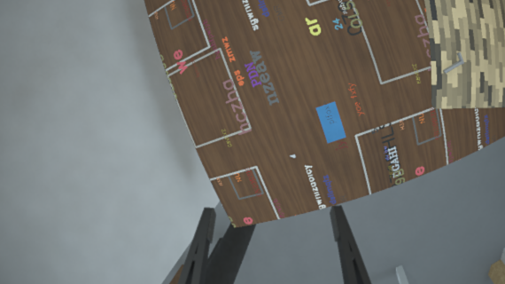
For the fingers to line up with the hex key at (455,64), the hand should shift 26.4 centimetres right.
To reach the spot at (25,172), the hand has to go left.
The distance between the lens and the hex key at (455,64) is 24.9 centimetres.
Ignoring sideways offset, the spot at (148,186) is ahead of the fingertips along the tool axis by 15.0 centimetres.
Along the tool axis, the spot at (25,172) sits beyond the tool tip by 2.5 centimetres.
